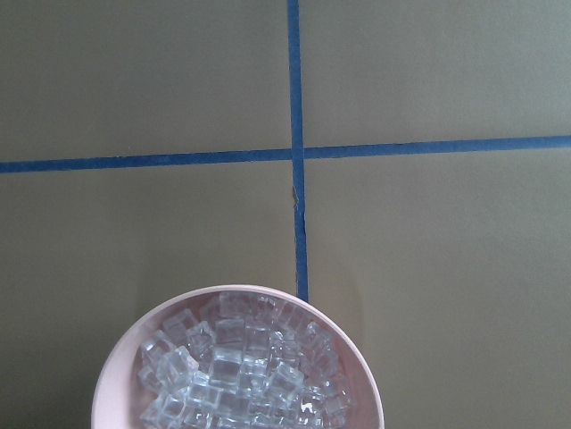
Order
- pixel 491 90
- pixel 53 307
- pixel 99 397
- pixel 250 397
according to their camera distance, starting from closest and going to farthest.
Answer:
pixel 99 397 → pixel 250 397 → pixel 491 90 → pixel 53 307

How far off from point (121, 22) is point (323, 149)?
0.704 ft

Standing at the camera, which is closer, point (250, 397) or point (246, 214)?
point (250, 397)

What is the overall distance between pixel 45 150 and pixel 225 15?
8.08 inches

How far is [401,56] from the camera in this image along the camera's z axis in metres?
0.363

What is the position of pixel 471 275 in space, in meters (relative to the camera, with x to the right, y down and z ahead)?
(0.165, 0.056, 0.369)

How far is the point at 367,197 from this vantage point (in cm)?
36.9

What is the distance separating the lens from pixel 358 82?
365 mm

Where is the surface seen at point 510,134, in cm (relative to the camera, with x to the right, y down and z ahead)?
(19.7, -6.9, 36.2)

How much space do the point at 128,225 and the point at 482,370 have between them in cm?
34.7

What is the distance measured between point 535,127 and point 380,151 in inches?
5.38

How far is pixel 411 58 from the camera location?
1.189 feet

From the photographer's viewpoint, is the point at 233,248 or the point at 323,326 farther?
the point at 233,248

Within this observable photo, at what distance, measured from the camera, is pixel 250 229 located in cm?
37.4

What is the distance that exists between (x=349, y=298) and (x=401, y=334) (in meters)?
0.057

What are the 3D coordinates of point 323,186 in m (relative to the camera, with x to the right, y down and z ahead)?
(0.033, -0.024, 0.370)

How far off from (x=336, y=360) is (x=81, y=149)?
0.293 m

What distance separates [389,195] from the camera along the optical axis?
36.9 centimetres

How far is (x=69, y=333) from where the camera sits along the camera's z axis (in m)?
0.384

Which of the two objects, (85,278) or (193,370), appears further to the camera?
(85,278)

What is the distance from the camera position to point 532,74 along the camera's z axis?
1.178ft

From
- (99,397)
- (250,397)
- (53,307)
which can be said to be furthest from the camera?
(53,307)

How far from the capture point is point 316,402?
0.322m
